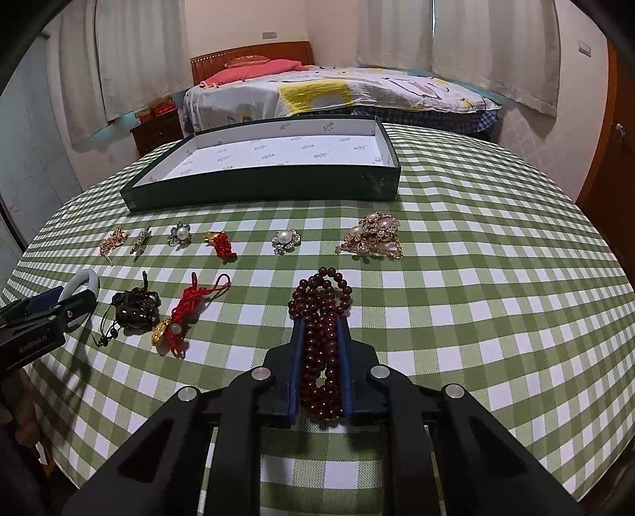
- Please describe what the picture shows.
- Gripper jaws are around a dark red beaded necklace on a table with a green and white checked cloth, with brooches and an open tray laid out behind it and a bed in the background.
- What is the distance between the pearl flower brooch at x=286, y=240 and the larger gold pearl brooch at x=375, y=235, measured point to point? No need to be exact. Tell me briefly.
- That's roughly 65mm.
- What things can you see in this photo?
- There is a beaded necklace, several brooches, a red knotted cord ornament, a dark beaded item, a shallow tray, a checked tablecloth, a bed and curtains.
- the surface at x=291, y=99 further from lens than the larger gold pearl brooch at x=375, y=235
- yes
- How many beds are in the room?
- There is one bed in the room.
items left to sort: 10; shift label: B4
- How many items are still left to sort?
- There are 10 items left to sort.
